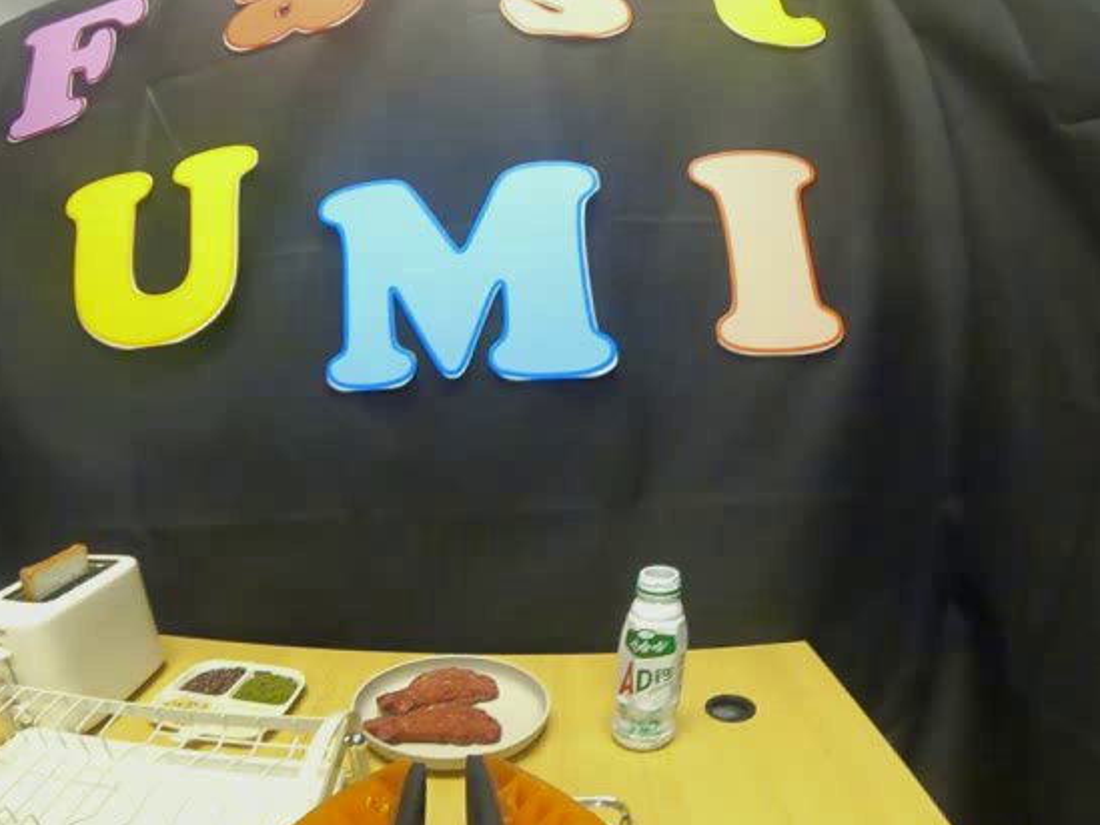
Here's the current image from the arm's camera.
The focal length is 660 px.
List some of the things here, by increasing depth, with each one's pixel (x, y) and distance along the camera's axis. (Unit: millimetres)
- white plastic bottle: [652, 645]; 533 mm
- reddish-brown meat piece: [451, 723]; 607 mm
- round plate: [521, 707]; 650 mm
- reddish-brown meat piece: [445, 685]; 679 mm
- blue letter M: [525, 243]; 722 mm
- yellow letter U: [111, 307]; 800 mm

